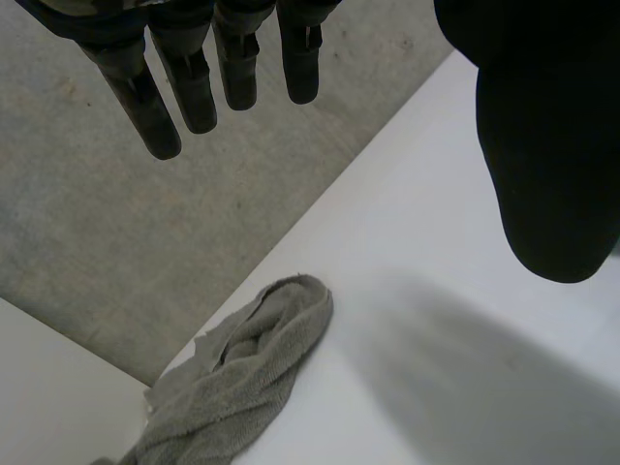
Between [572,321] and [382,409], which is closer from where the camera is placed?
[572,321]

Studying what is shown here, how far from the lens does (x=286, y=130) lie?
667 mm

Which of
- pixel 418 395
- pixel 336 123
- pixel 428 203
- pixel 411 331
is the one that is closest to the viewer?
pixel 418 395

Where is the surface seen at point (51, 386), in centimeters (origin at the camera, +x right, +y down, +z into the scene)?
(-37.0, 21.5, 53.9)

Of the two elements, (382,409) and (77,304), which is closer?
(382,409)

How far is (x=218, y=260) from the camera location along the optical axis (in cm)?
68.5

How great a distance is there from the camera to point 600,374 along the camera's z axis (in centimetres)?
18.1

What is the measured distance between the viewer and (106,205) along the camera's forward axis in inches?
24.28

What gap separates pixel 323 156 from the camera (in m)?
0.694

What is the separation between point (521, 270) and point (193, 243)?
54.1cm

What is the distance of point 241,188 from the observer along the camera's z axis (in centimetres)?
66.8

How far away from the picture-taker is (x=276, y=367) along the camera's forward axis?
0.343 metres

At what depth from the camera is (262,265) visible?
0.687 m

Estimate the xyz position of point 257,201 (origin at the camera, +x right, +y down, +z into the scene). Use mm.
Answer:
(-96, -60, 681)

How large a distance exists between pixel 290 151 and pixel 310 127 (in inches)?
2.22

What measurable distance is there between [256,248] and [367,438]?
0.481 meters

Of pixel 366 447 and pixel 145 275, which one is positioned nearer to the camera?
pixel 366 447

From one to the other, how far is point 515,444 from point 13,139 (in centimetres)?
70.9

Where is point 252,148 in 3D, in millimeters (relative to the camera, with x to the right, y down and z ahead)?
(-101, -151, 658)

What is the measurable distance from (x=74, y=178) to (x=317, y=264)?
414mm

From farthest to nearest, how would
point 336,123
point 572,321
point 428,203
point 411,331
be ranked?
point 336,123 → point 428,203 → point 411,331 → point 572,321

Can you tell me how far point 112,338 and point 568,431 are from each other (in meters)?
0.685

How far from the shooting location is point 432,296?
0.299 meters
